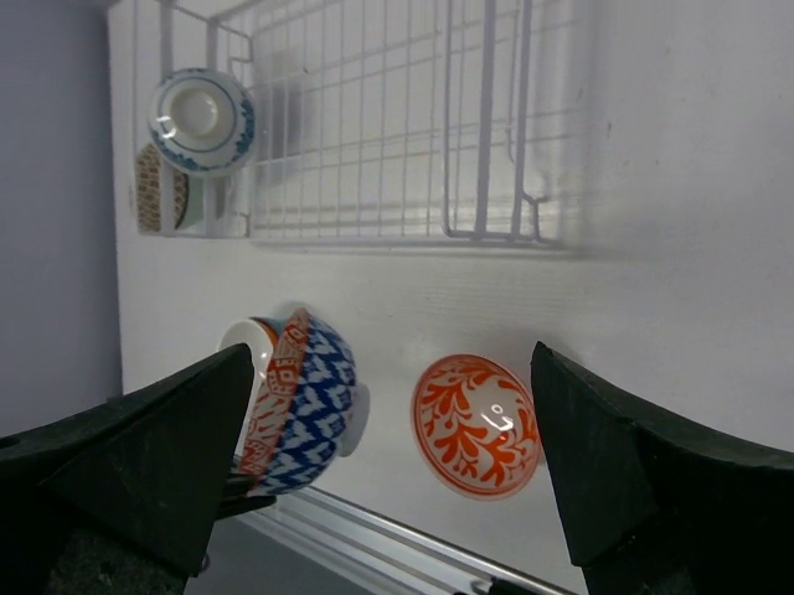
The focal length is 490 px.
In reality, the blue-and-white bowl at pixel (201, 118) is 10.7 centimeters wide.
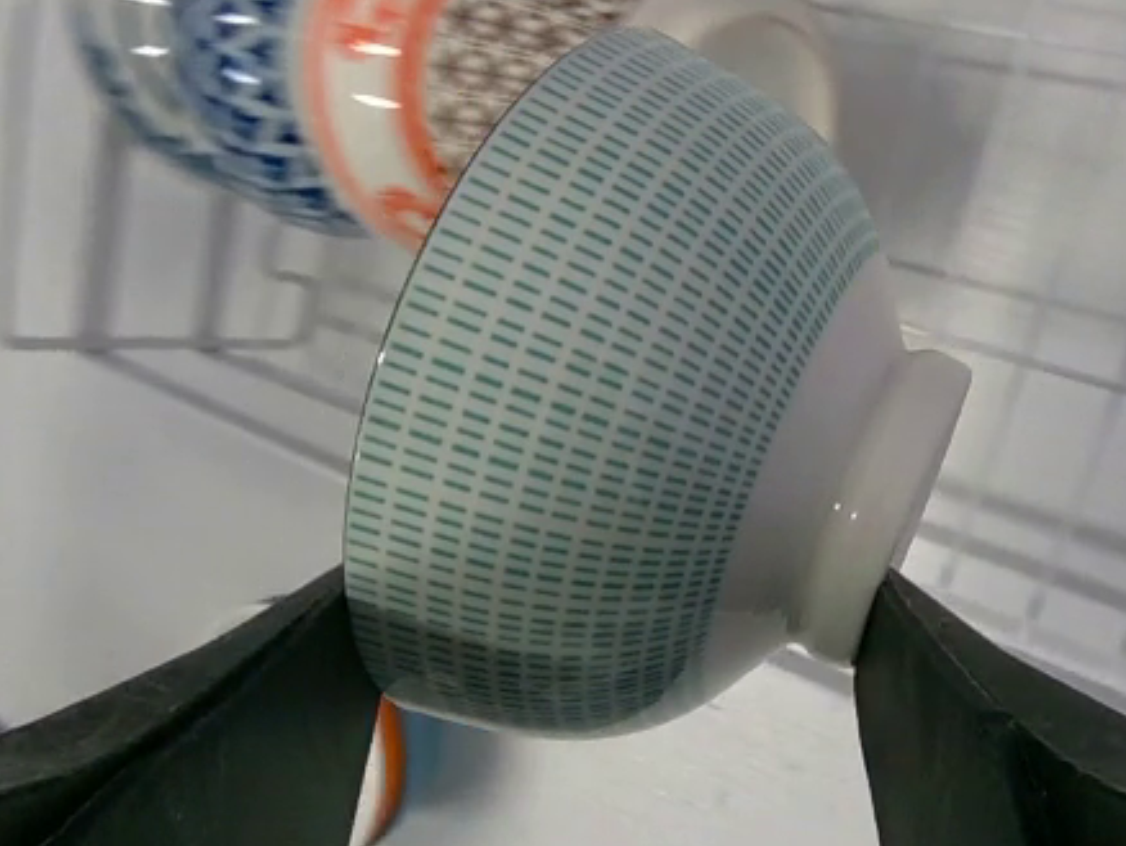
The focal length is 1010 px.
In reality, the green-dashed bowl at pixel (579, 389) is 6.8 centimeters wide.
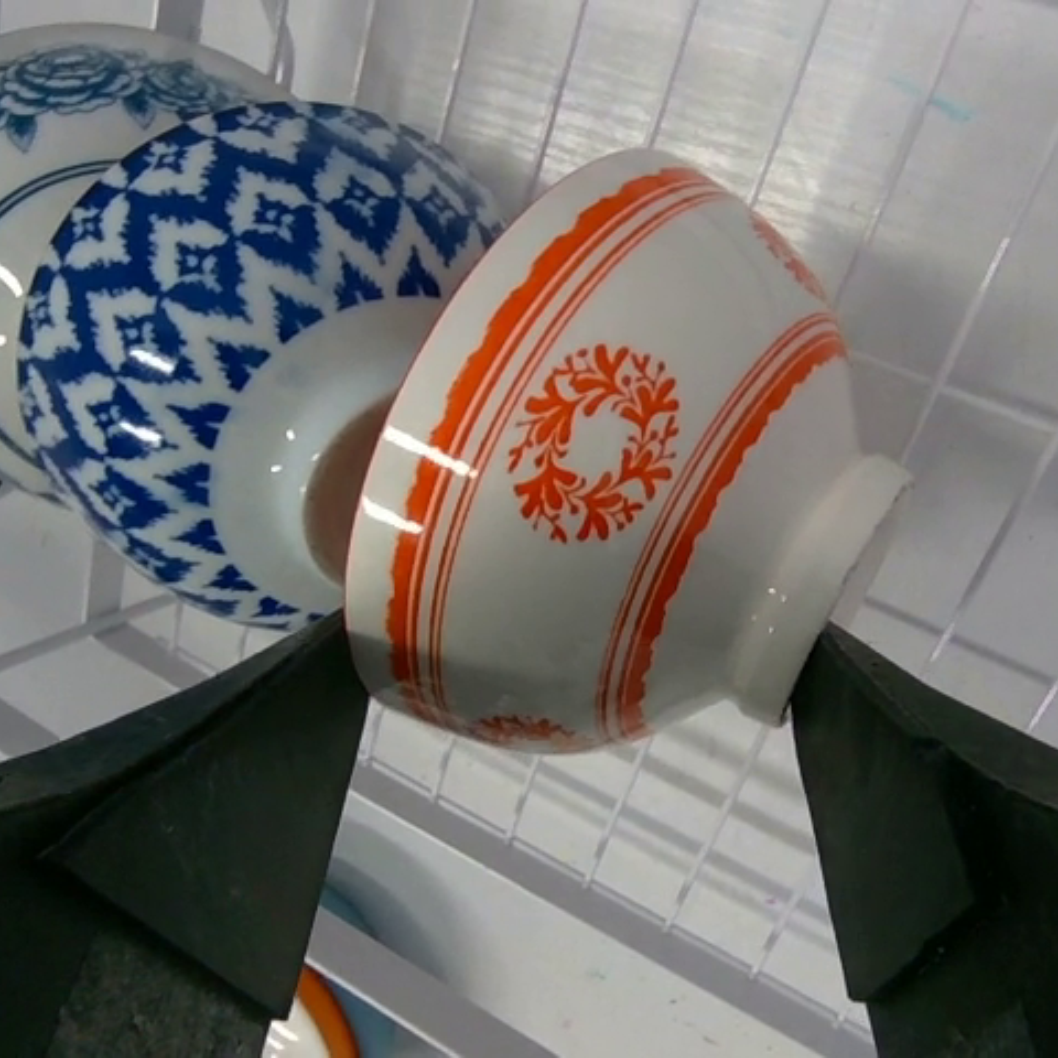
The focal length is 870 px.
In reality, the orange-red bowl at pixel (589, 461) is 6.8 centimeters wide.
